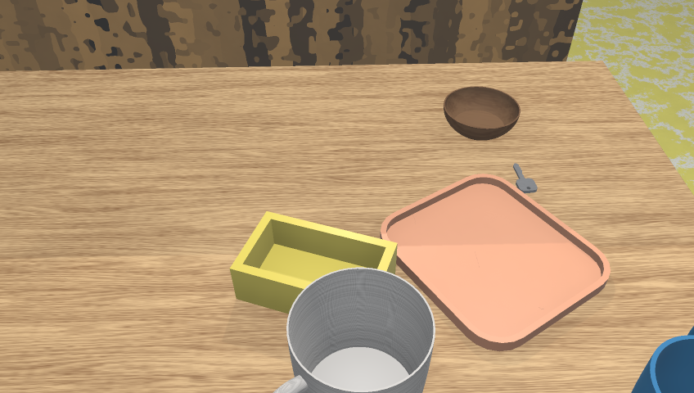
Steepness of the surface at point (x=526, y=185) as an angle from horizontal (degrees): 2
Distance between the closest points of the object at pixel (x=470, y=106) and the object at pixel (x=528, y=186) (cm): 3.6
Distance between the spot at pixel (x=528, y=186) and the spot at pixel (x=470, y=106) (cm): 14.1
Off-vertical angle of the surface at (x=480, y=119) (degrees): 90
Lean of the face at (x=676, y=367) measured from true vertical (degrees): 1
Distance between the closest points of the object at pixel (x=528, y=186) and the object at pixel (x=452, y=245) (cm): 0.9
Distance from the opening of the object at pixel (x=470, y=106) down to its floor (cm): 2.4
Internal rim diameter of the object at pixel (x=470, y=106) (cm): 8.1
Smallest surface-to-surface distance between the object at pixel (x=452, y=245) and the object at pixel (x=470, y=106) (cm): 5.4
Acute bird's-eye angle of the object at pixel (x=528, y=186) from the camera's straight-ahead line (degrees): 6
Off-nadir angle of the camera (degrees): 48
